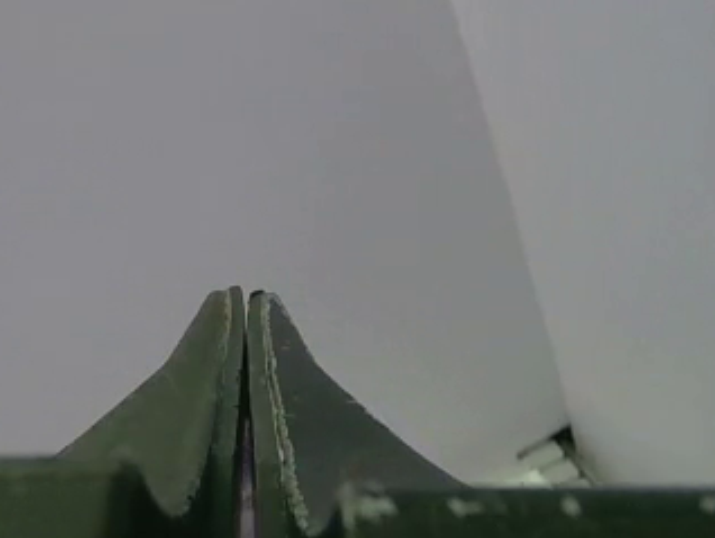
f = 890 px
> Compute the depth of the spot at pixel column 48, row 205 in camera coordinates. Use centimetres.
67.6 centimetres
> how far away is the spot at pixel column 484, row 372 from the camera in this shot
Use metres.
0.907 metres
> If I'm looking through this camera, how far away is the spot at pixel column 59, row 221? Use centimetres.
68.6 centimetres
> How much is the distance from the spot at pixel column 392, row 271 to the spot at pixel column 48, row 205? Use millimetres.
312 millimetres
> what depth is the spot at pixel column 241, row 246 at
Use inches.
29.6 inches
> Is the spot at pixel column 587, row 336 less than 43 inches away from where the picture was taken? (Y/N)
Y
